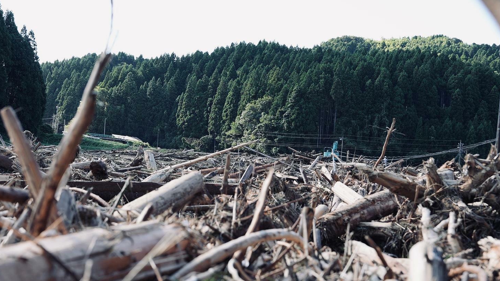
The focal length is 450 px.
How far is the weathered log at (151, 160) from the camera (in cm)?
875.8
